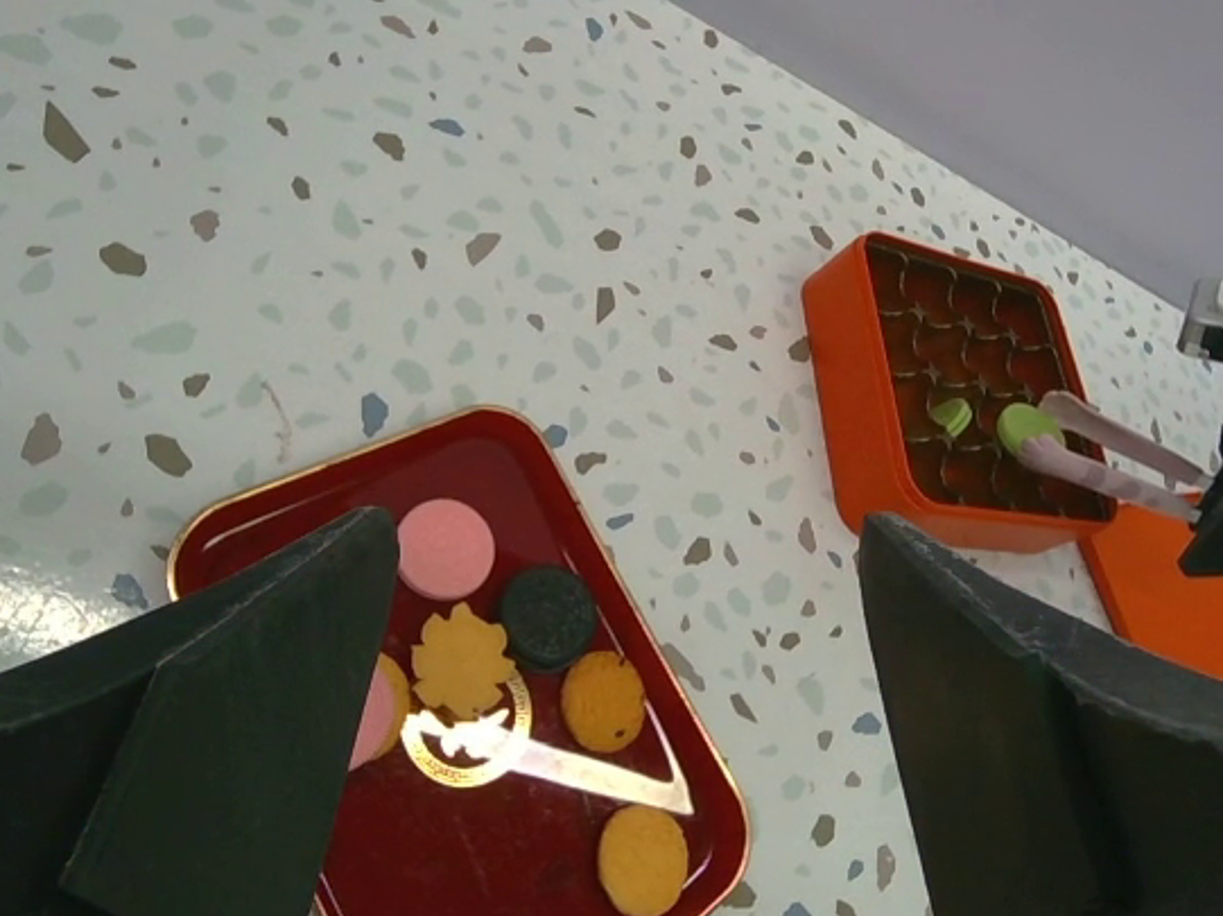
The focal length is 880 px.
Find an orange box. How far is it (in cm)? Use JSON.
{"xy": [914, 324], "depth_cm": 55.4}
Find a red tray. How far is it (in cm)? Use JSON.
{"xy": [496, 853], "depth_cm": 34.8}
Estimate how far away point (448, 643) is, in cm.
36.0
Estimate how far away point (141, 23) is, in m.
0.429
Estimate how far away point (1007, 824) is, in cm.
8.5
